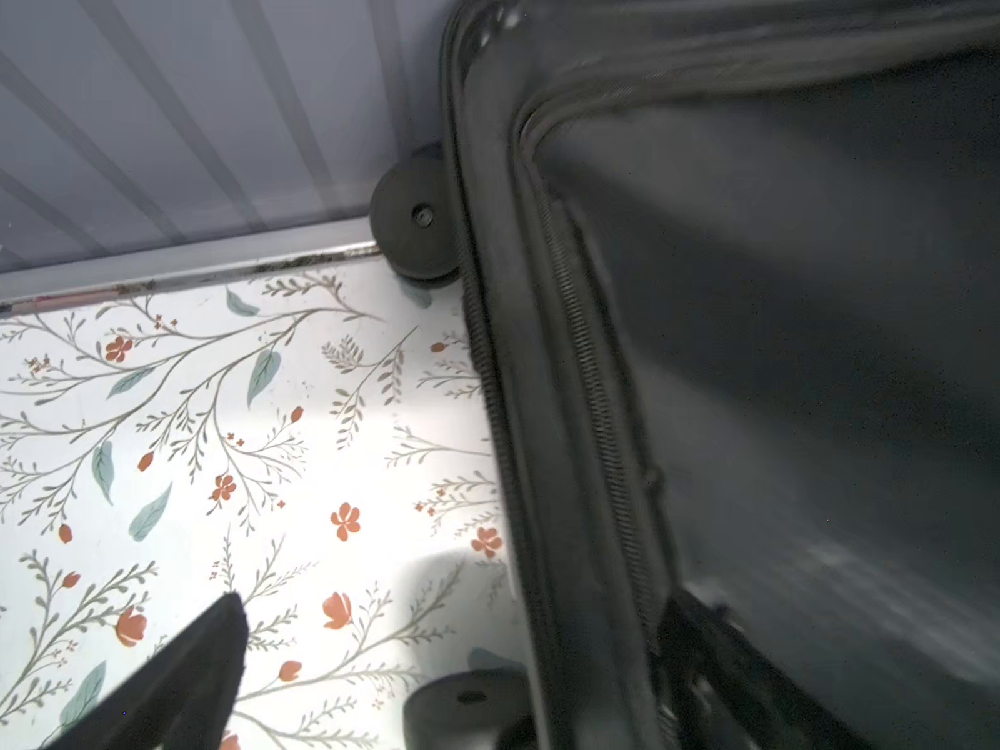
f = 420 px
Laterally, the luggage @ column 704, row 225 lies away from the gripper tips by 4.0 inches right.
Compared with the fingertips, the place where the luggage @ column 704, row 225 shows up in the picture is higher.
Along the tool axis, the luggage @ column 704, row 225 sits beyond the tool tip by 4.3 inches.
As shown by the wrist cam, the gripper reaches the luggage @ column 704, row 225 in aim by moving up.
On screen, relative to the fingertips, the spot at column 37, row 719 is lower.
